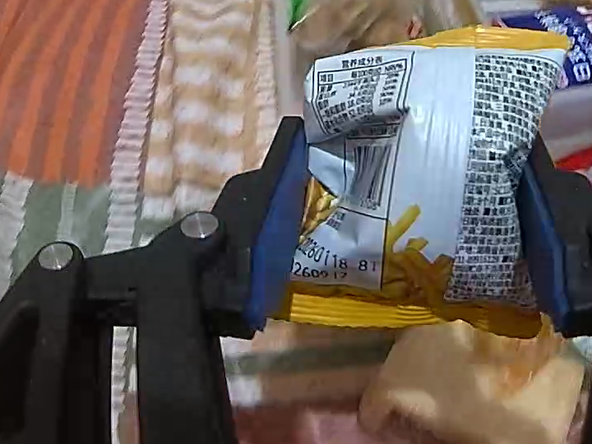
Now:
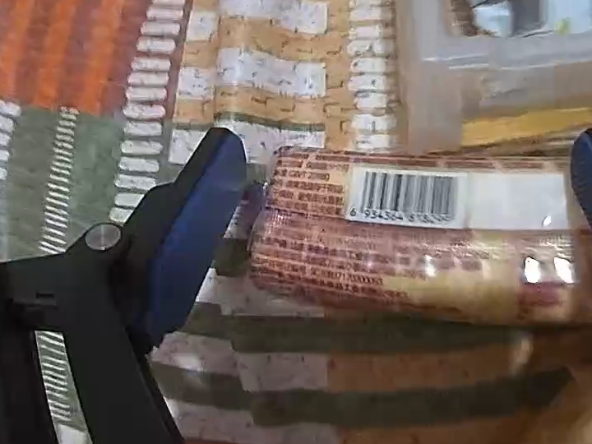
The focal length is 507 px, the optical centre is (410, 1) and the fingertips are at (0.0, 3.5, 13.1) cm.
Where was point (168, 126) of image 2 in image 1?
[141, 194]
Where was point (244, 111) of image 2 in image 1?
[192, 181]
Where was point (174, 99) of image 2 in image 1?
[144, 176]
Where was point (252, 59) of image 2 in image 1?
[195, 150]
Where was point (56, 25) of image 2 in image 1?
[56, 127]
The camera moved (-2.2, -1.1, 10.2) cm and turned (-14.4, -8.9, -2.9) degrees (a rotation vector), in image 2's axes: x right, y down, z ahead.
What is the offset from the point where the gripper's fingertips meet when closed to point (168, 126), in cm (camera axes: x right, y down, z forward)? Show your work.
In image 1: (141, 194)
Lens distortion: too large to triangulate
Depth by eye ≈ 16.2 cm
Right of the camera ≈ -8.6 cm
Down from the camera ≈ 4.4 cm
From the fingertips = (right, down, depth) - fingertips = (-8.6, 4.4, 16.2) - (0.0, 3.5, 13.1) = (-8.6, 0.9, 3.1) cm
Would closing now pinch that exact spot? no
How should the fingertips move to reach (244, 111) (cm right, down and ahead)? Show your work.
In image 1: (192, 181)
Lens distortion: too large to triangulate
Depth by eye ≈ 14.8 cm
Right of the camera ≈ -5.1 cm
Down from the camera ≈ 3.4 cm
From the fingertips = (right, down, depth) - fingertips = (-5.1, 3.4, 14.8) - (0.0, 3.5, 13.1) = (-5.1, -0.1, 1.7) cm
Would closing now pinch that exact spot? no
